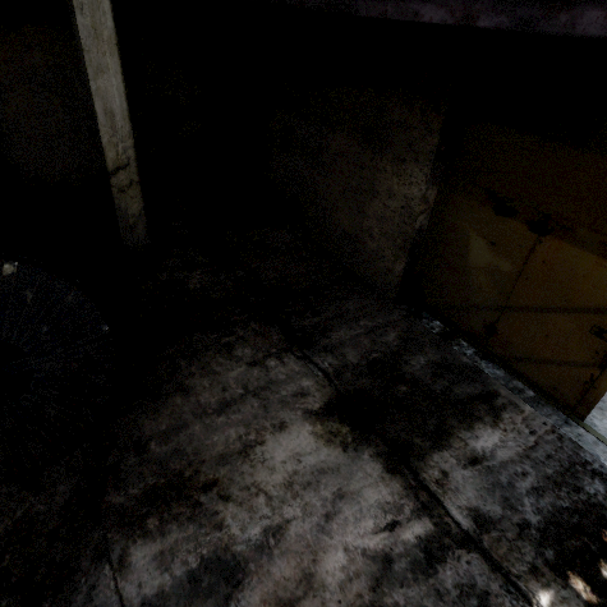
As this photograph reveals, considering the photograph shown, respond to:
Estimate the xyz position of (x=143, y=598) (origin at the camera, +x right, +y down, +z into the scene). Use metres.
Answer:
(-1.29, 2.35, 3.23)

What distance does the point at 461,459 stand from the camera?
454cm

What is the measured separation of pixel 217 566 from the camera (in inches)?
137

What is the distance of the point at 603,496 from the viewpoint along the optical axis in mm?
4388

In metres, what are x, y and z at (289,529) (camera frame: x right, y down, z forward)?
(-0.15, 2.05, 3.78)

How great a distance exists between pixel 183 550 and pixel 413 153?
5192 millimetres

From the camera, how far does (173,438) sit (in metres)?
4.36

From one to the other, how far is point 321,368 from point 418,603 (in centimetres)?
258

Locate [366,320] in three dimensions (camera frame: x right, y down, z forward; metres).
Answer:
(0.91, 0.23, 6.25)

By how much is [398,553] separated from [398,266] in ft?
12.7

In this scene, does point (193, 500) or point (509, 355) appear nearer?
point (193, 500)

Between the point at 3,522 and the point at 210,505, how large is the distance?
1.85m

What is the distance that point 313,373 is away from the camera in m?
5.30

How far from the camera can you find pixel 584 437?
493 cm

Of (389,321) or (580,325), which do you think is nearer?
(580,325)

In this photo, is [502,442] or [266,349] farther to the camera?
[266,349]

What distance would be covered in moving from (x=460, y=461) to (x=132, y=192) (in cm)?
599

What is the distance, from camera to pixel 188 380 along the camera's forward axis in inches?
197

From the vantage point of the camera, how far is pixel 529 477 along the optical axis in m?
4.47

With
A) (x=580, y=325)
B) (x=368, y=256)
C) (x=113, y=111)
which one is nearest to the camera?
(x=580, y=325)

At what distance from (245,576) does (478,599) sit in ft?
6.25

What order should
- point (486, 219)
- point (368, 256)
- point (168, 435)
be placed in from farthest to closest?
point (368, 256)
point (486, 219)
point (168, 435)

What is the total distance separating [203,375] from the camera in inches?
201
